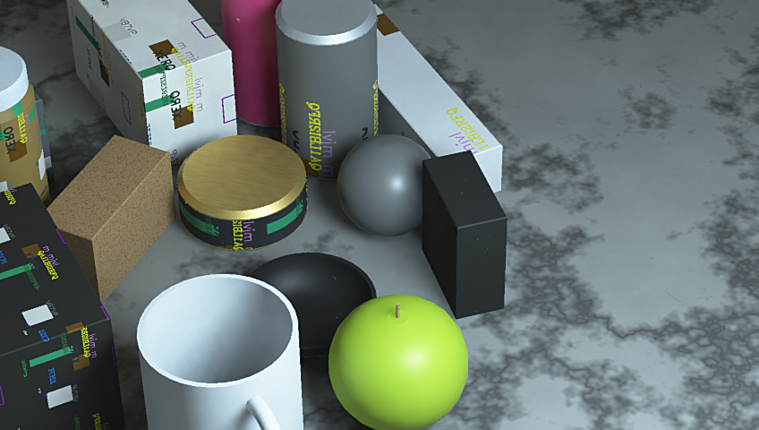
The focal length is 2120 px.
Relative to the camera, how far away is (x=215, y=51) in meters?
1.411

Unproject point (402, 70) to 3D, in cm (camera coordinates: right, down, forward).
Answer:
(1.6, -10.0, 146.1)

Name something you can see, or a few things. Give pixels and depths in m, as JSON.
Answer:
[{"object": "ball", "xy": [383, 184], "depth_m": 1.347}, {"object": "can", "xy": [327, 80], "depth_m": 1.374}]

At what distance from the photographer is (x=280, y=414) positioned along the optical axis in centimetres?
120.0

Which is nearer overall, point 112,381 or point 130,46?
point 112,381

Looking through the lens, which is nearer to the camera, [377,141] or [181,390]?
[181,390]

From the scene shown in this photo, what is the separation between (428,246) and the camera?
136.4cm

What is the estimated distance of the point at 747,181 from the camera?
143.0cm

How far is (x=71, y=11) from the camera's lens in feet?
4.864

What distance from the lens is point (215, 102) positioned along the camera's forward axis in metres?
1.433

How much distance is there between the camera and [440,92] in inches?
56.76

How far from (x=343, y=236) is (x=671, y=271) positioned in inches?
8.48

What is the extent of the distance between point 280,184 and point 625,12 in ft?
1.121

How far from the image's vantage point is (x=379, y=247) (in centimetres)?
138.5

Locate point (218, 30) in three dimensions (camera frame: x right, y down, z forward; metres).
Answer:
(-0.119, -0.137, 1.566)

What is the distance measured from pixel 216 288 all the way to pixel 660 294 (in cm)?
29.8

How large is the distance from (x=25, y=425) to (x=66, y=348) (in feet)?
0.188

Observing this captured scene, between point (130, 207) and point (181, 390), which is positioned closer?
point (181, 390)
